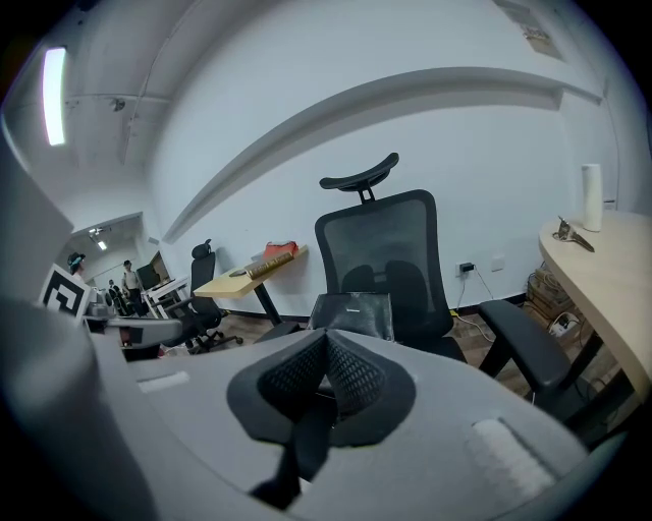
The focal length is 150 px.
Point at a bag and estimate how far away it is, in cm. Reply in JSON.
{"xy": [350, 314], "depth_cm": 41.3}
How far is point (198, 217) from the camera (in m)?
1.418
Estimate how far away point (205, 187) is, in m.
1.036
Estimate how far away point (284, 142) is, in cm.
82.4
